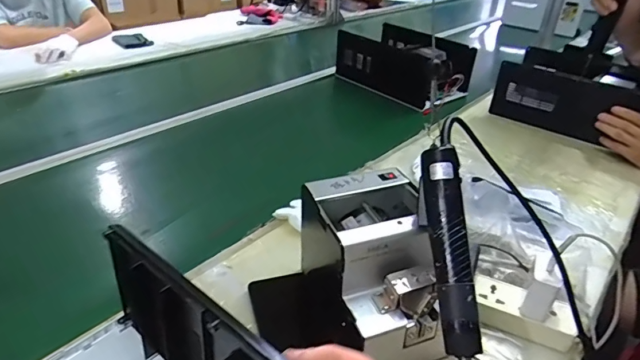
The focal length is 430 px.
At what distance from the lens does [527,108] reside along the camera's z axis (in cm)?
99.0

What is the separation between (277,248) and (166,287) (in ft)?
0.82

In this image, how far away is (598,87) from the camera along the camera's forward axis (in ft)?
2.68

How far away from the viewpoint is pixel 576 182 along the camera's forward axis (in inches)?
31.51

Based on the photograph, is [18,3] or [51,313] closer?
[51,313]

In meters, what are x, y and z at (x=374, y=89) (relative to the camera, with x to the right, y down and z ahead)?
(0.151, -0.252, 1.204)

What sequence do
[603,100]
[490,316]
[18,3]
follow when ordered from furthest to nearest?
[18,3] → [603,100] → [490,316]

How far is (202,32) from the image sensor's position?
1636 mm

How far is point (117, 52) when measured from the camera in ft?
4.35

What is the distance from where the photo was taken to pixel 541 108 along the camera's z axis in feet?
3.17

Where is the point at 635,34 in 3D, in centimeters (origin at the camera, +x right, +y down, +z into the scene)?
(62.7, -29.1, 86.1)

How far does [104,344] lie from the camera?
1.510ft

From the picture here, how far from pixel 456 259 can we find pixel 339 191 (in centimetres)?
15.4

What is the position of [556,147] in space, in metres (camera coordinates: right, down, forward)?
(0.500, -0.070, 0.914)

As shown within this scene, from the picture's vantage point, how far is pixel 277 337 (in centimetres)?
58.0

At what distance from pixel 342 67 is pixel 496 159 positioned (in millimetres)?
552

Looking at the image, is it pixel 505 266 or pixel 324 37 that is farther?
pixel 324 37

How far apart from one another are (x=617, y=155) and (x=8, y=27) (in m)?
1.65

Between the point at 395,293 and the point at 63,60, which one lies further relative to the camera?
the point at 63,60

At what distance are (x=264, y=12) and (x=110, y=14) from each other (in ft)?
4.18

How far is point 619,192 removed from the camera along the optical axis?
2.506 ft

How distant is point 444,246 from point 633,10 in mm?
760

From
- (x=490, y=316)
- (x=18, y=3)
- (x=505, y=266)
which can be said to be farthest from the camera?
(x=18, y=3)
